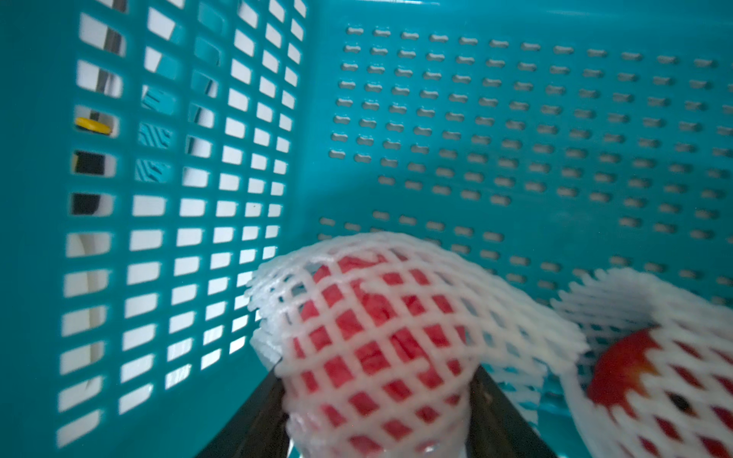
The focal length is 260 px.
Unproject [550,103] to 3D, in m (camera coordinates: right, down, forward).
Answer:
(0.088, -0.056, 0.127)

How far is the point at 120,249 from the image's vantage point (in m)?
0.076

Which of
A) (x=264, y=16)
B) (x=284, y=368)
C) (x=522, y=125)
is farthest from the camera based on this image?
(x=522, y=125)

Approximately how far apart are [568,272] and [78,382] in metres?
0.192

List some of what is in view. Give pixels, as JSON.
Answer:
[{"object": "apple", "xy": [367, 353]}, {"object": "foam net", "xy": [396, 241]}]

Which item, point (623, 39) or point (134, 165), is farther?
point (623, 39)

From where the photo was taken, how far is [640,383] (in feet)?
0.264

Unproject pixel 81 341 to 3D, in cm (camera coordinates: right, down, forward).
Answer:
(-8.1, 3.0, 7.1)

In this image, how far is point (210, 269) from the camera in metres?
0.106

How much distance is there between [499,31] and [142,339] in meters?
0.195

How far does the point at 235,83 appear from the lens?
0.328 ft

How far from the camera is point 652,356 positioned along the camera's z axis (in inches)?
3.14

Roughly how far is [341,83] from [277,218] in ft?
0.257

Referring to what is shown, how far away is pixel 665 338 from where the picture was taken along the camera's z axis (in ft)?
0.252

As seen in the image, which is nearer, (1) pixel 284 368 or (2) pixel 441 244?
(1) pixel 284 368

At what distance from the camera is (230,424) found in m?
0.065

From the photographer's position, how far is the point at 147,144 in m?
0.081

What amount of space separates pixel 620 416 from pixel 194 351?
156 mm
